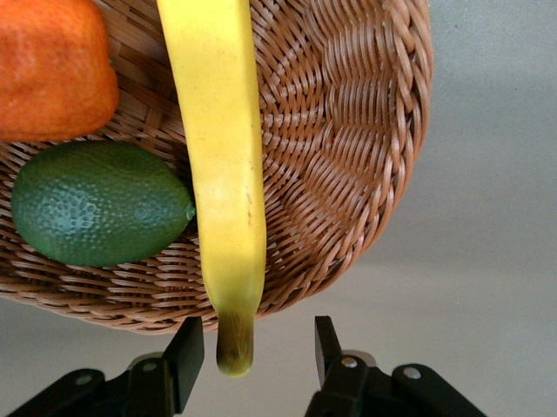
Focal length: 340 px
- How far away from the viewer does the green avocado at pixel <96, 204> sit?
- 153 mm
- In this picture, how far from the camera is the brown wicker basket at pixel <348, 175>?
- 174 mm
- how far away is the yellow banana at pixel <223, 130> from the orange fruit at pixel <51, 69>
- 68 mm
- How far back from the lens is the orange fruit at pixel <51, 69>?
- 124 mm
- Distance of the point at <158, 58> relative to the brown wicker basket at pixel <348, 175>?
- 116 mm
